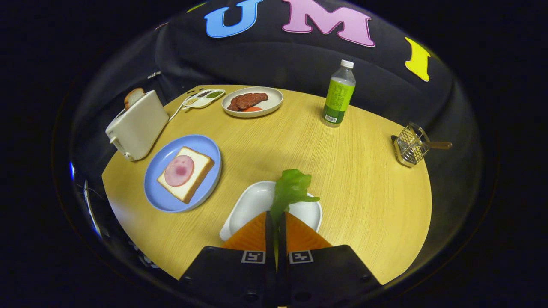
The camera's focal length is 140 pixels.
### distance camera the white tray seen at (x=248, y=205)
It's about 0.219 m away.

### Tell me the distance between the spot at (x=365, y=180) and the spot at (x=282, y=54).
0.597 m or so.

### nearer the camera? the small divided condiment dish seen at (x=203, y=97) or the green bottle seen at (x=338, y=96)
I'd say the green bottle.

### Estimate the camera's range to the spot at (x=162, y=200).
The depth is 0.202 m.

